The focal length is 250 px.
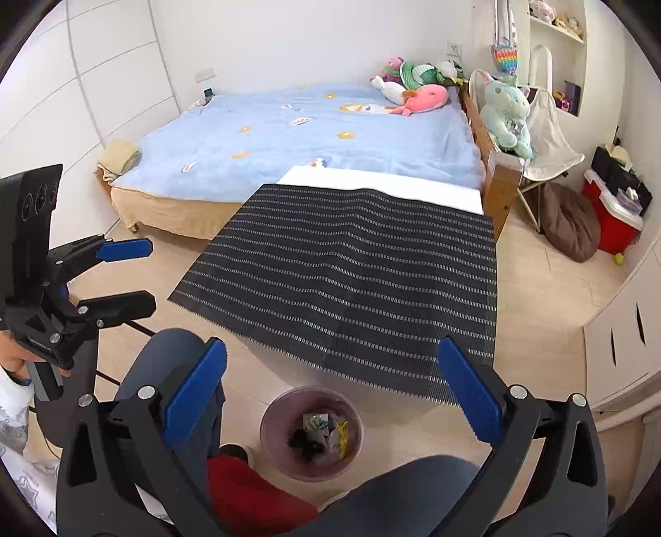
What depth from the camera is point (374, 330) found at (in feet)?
0.85

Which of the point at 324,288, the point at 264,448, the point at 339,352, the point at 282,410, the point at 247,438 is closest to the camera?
the point at 339,352

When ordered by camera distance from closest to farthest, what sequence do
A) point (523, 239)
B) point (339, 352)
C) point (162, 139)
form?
point (339, 352), point (523, 239), point (162, 139)

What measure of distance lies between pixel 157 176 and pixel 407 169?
97.9 cm

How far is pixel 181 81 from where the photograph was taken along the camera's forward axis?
1.52 metres

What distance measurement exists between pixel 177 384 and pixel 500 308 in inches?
37.22

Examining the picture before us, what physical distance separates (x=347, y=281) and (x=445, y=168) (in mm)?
390

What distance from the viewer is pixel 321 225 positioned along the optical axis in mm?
379

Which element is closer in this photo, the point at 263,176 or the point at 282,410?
the point at 282,410

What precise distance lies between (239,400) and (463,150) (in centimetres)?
94.0

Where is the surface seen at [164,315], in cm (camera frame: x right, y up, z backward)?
(-70.8, -20.2, -90.4)

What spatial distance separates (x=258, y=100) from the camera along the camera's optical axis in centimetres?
138.0

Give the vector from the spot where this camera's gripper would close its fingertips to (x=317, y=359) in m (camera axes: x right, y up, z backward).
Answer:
(-0.015, -0.055, -0.116)

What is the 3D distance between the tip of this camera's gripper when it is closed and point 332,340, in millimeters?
134

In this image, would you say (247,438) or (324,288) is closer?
(324,288)

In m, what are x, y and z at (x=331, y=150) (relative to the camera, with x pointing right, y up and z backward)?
(0.004, 0.336, -0.676)

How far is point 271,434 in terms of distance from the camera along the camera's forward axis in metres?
0.46

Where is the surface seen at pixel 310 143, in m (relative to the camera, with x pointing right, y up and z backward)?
(-0.068, 0.419, -0.780)

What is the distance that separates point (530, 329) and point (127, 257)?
104.1 centimetres

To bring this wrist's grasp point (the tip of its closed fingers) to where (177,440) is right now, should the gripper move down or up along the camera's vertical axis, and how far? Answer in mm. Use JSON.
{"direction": "down", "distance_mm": 17}

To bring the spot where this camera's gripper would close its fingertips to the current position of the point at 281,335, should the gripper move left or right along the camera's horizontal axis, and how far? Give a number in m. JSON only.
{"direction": "left", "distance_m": 0.054}

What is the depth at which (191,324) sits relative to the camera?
2.831 feet

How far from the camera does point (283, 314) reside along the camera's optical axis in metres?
0.28

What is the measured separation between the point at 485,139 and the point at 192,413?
750 mm

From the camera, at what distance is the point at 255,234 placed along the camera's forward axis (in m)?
0.39

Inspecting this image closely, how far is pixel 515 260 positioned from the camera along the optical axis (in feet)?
2.82

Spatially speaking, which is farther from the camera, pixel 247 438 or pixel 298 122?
pixel 298 122
